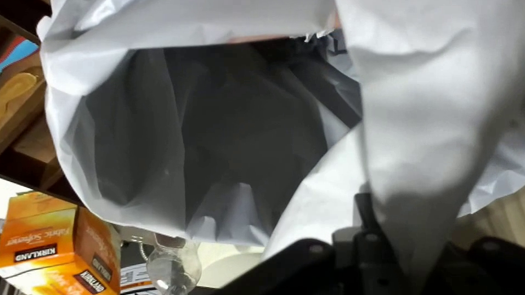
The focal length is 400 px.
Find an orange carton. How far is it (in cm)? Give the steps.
Position in the image: (42, 244)
Opposite edges: (1, 234), (120, 275)
Span in the image = √((120 − 1)² + (275 − 234)²) = 126 px
Physical span ≈ 19.0 cm
Depth = focal length × physical span / span in the image = 400 × 19.0 / 126 = 60.3 cm
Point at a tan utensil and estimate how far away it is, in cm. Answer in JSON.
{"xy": [9, 91], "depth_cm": 45.9}
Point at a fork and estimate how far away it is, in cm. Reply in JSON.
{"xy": [17, 55], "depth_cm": 41.5}
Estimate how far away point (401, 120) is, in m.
0.15
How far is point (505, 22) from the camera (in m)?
0.15
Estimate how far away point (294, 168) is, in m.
0.33
